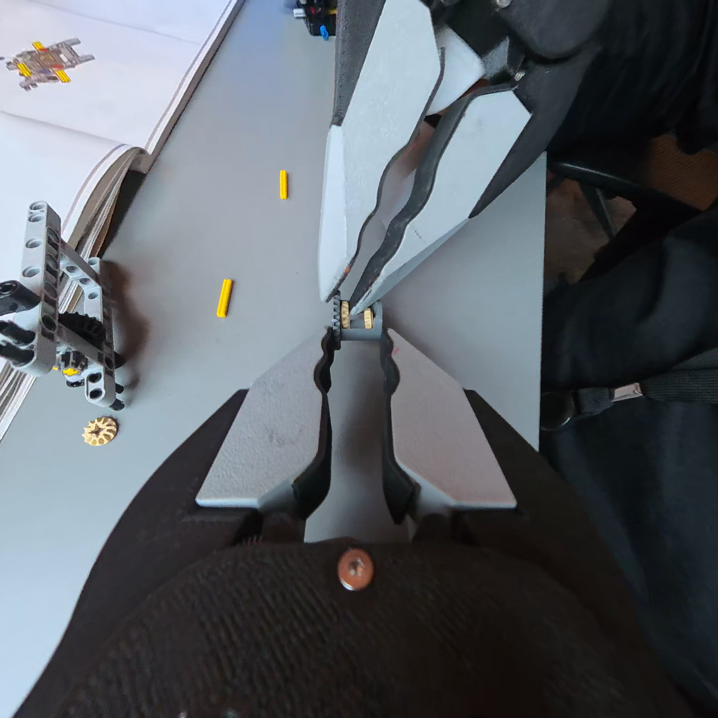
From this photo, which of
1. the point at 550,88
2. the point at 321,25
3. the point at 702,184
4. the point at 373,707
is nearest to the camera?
the point at 373,707

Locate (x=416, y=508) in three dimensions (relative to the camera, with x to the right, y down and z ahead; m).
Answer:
(0.013, 0.035, 0.070)

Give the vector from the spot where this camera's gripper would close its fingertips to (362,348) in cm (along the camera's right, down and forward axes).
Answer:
(0.2, 0.9, 2.1)

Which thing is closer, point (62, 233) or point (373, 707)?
point (373, 707)

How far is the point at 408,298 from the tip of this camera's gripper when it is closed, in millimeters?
55

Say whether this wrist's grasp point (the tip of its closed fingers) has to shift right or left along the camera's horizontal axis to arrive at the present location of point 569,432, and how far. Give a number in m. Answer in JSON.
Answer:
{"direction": "right", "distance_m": 0.139}

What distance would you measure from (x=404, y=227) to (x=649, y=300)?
0.572 feet

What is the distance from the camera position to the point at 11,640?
111mm

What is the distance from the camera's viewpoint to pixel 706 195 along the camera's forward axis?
0.29 meters

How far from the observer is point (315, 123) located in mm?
234

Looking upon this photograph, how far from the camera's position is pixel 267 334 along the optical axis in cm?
16.8

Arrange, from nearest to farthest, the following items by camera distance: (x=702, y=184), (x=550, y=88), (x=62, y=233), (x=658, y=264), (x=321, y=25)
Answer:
(x=550, y=88), (x=62, y=233), (x=658, y=264), (x=321, y=25), (x=702, y=184)

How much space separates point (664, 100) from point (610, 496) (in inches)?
12.84

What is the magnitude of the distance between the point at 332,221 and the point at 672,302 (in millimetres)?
202

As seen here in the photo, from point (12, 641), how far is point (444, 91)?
265mm

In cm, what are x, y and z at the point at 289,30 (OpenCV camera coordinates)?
(-6.3, -29.7, 27.2)

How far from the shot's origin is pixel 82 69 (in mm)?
212

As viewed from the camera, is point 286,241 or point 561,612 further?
point 286,241

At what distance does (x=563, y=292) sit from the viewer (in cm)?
28.3

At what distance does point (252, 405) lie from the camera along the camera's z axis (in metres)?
0.09

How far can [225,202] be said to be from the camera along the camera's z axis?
19.6 centimetres

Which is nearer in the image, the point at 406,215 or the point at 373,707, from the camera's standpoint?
the point at 373,707

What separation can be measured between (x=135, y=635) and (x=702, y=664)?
0.789 feet

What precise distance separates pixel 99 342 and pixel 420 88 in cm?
16.2

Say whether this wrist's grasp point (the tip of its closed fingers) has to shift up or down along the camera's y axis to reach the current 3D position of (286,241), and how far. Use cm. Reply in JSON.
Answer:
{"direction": "up", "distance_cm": 6.0}

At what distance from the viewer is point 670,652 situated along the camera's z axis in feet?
0.50

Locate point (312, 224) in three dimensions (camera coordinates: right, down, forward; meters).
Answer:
(-0.031, -0.089, 0.199)
